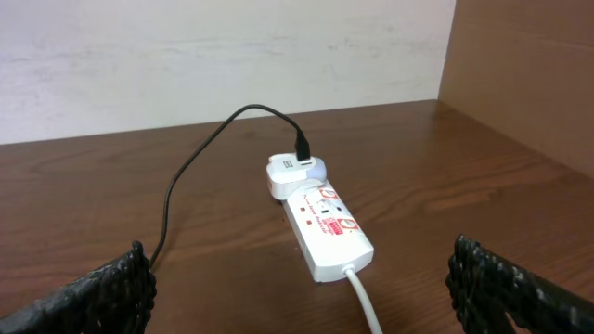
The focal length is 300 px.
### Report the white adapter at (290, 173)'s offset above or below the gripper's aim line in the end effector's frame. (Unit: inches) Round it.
down 3

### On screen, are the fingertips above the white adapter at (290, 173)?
no

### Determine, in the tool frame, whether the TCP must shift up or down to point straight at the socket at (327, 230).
down

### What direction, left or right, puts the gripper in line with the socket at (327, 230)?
right

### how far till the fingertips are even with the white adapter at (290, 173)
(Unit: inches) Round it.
9

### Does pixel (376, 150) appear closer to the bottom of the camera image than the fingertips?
no

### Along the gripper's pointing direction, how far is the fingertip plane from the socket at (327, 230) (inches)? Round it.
7

